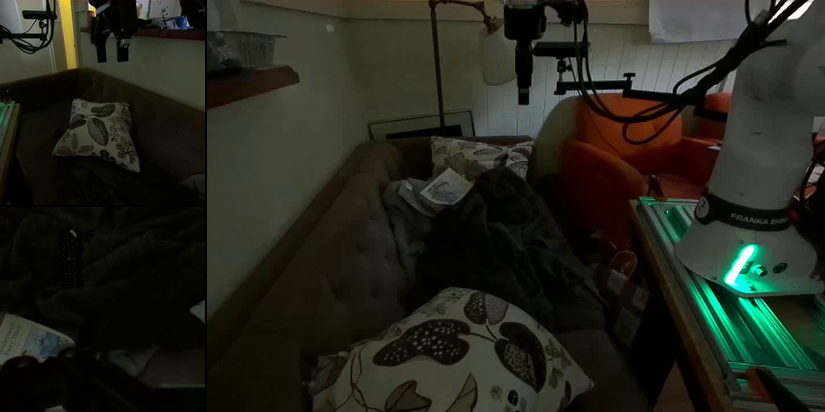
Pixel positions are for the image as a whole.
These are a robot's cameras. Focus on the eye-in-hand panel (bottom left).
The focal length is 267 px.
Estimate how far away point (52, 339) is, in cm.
65.7
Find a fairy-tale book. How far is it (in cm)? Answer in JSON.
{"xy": [26, 339], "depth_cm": 65.9}
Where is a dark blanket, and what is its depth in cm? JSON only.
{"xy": [146, 256], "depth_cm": 61.3}
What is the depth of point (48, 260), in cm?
67.6
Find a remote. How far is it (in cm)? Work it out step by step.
Location: (70, 260)
Edges: (67, 229), (71, 288)
Span in the image = sqrt((71 - 67)^2 + (288 - 229)^2) = 59 px
True span ≈ 14.9 cm
Distance from the camera = focal length * true span / span in the image = 267 * 14.9 / 59 = 67.4 cm
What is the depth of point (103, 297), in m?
0.66
